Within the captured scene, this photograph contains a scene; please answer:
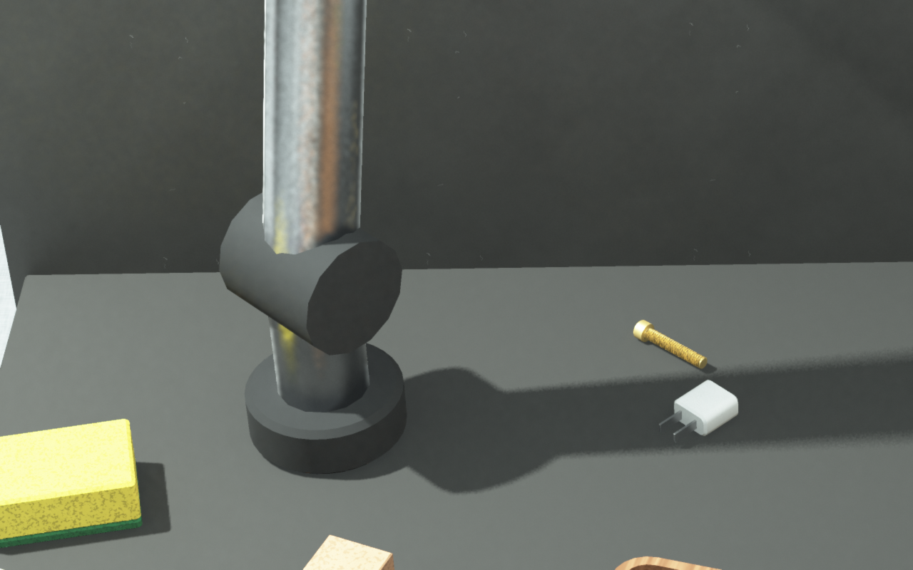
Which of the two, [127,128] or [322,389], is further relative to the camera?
[127,128]

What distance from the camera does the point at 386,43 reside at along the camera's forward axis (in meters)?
1.91

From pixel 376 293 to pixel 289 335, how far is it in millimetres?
59

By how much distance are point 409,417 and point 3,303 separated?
166.0 cm

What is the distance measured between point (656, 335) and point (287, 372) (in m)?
0.25

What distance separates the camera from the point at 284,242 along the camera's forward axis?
178.6 centimetres

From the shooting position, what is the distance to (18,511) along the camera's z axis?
1812 millimetres

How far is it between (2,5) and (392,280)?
0.31 meters

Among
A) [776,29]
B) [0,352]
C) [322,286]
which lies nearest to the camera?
[322,286]

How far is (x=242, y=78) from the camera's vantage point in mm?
1935

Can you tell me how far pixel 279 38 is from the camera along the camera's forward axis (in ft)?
5.63

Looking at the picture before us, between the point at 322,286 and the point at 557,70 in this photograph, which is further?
the point at 557,70

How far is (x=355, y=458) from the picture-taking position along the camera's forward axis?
1855 mm

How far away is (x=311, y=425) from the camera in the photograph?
6.054ft

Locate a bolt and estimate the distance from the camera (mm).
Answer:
(667, 343), 1928 mm

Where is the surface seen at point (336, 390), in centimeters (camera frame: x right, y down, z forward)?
(-7.2, 6.3, 184.7)

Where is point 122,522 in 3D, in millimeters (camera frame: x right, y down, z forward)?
(-200, 142, 1830)

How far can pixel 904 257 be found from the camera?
1.99 m
